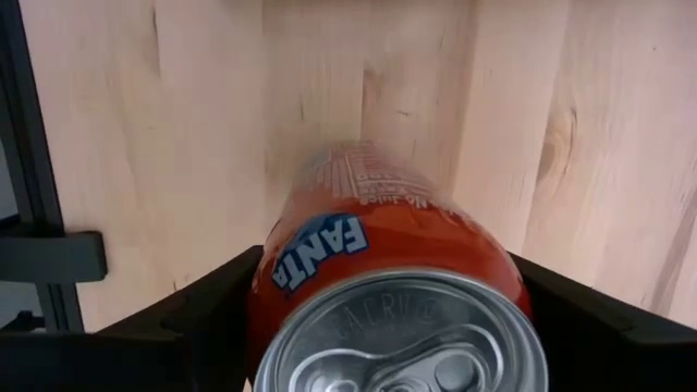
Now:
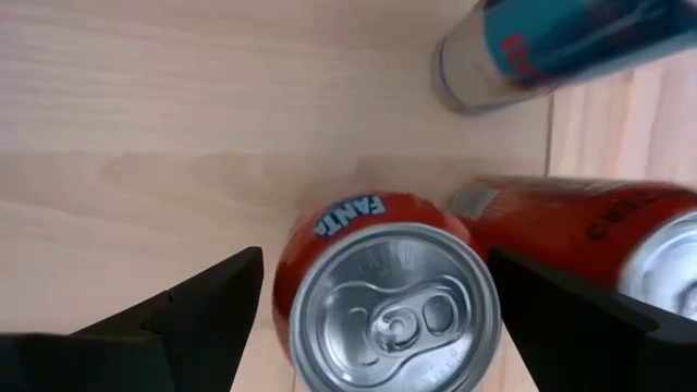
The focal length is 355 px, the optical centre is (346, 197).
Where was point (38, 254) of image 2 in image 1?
out of view
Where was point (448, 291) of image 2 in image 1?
moved
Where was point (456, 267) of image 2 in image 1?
moved
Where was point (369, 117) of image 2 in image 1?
out of view
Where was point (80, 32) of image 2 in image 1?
out of view
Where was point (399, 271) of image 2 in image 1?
moved
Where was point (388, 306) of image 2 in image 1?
moved
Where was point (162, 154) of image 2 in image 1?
out of view
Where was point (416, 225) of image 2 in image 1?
moved
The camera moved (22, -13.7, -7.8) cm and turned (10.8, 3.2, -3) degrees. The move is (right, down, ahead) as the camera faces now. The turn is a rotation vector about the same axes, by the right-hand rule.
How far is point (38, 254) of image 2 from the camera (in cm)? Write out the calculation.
Match in image 1: out of view, so can't triangulate
Depth ≈ 19.8 cm
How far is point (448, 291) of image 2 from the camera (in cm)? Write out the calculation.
Match in image 1: it moved, so can't triangulate
Depth ≈ 8.9 cm
